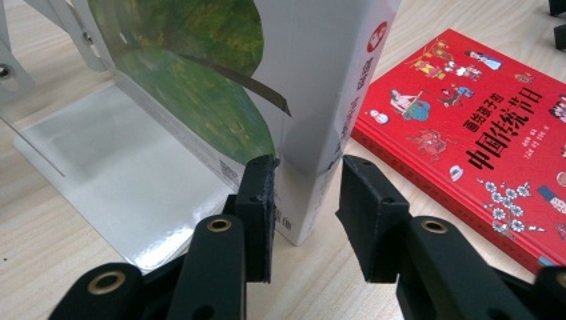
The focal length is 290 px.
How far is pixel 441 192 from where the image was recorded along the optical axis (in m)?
0.17

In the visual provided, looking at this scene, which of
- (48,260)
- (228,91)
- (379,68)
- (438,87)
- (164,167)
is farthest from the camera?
(379,68)

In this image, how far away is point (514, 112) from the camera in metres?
0.21

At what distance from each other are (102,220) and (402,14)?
1.099 feet

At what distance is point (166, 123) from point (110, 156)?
0.04 m

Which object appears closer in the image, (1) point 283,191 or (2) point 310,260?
(1) point 283,191

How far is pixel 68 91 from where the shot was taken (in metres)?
0.21

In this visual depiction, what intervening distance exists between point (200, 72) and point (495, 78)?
0.24 metres

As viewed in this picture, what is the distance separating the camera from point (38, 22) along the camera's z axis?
0.838 feet

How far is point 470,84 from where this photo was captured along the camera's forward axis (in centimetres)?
22.8

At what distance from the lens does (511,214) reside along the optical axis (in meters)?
0.16

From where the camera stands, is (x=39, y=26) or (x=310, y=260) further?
(x=39, y=26)

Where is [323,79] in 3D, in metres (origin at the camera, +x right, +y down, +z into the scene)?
(0.009, -0.019, 0.066)

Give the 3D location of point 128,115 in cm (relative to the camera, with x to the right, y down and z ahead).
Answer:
(-10.5, -3.1, 19.7)

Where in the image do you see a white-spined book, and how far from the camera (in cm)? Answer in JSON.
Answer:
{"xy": [314, 80], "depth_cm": 6.9}

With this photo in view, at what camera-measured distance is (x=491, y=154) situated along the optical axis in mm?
187

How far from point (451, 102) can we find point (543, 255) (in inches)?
4.46

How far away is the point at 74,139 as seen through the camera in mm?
182
